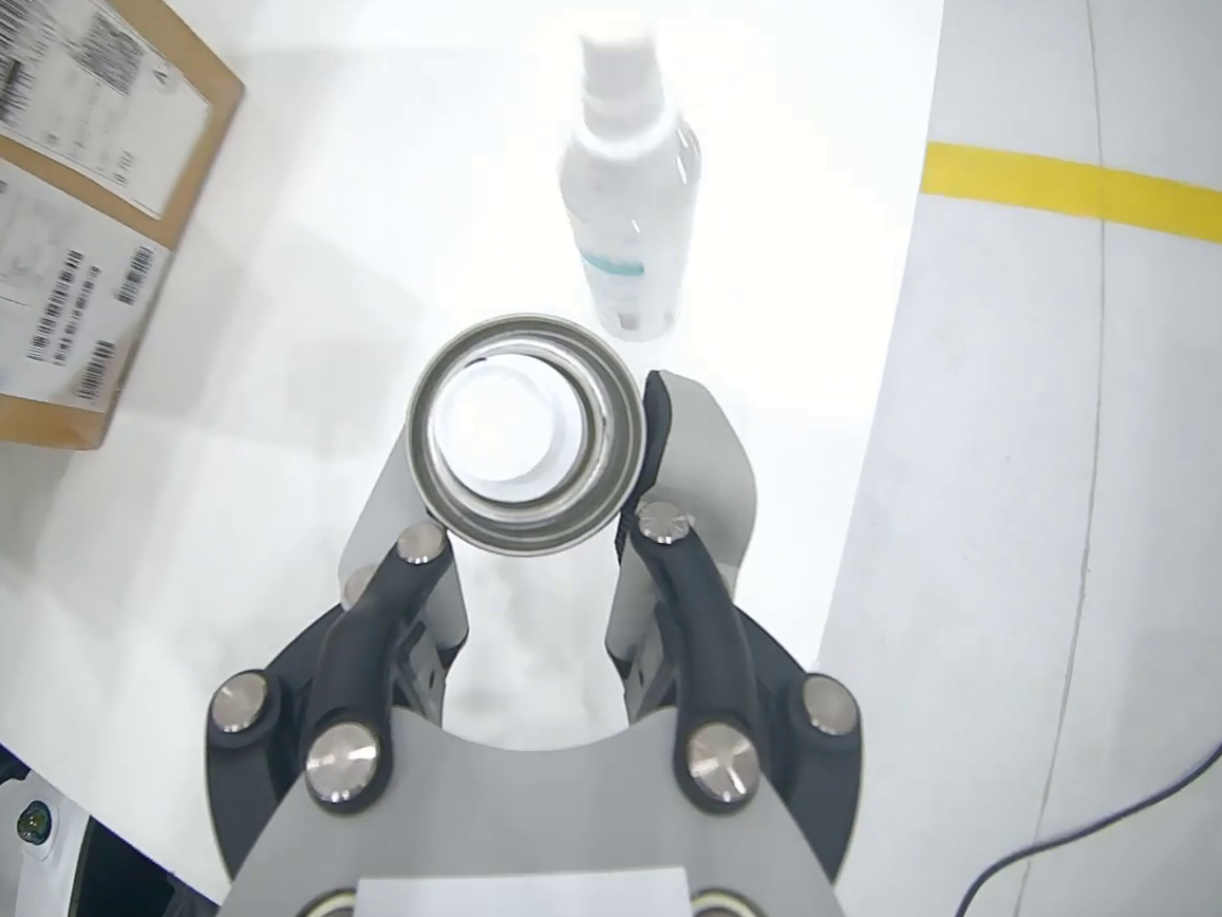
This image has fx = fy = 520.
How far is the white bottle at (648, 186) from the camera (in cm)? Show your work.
Real size ~ 3.8 cm
Opposite edges: (559, 172), (698, 194)
Size in the image = sqrt((698 - 559)**2 + (194 - 172)**2) = 141 px
Depth = focal length * real size / size in the image = 520 * 3.8 / 141 = 14.0 cm
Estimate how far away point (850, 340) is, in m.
0.20
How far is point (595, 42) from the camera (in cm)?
9.9
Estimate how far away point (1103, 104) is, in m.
0.75
